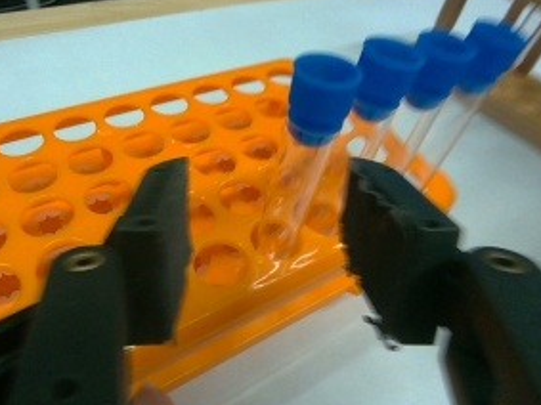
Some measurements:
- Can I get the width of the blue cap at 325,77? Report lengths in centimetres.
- Maybe 1.5 centimetres.
